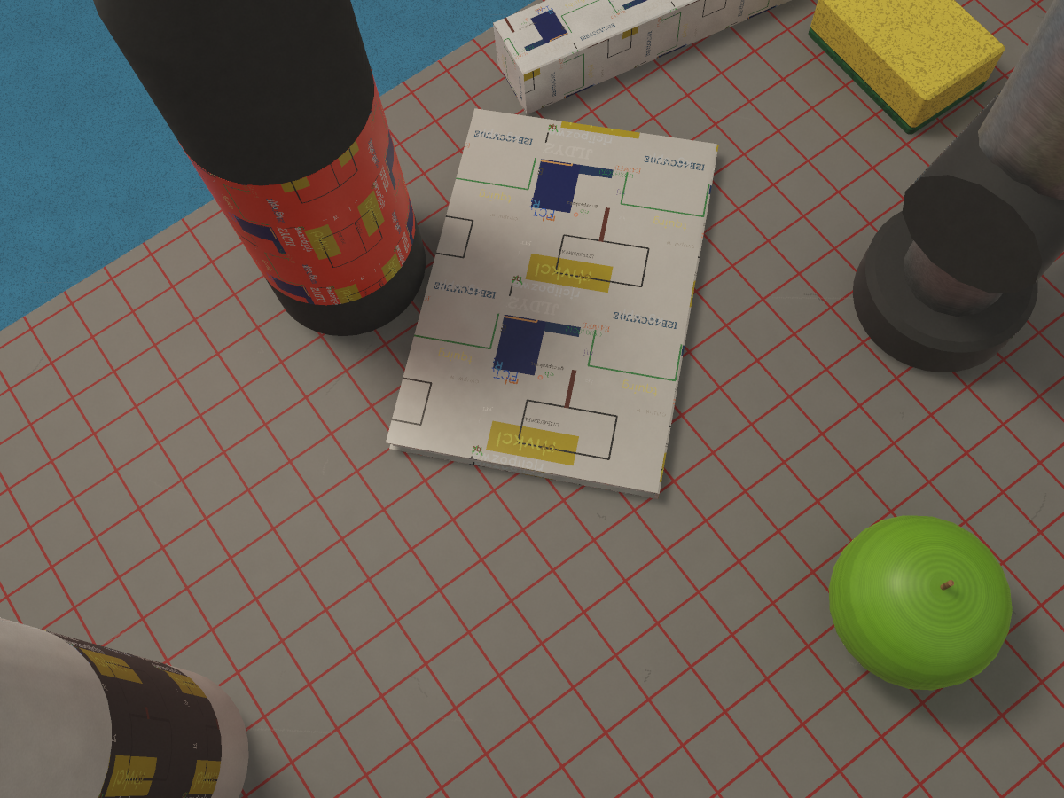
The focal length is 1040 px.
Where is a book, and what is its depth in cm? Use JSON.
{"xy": [559, 303], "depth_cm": 56.3}
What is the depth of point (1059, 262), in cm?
57.0
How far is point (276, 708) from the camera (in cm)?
50.7
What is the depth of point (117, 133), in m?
1.410
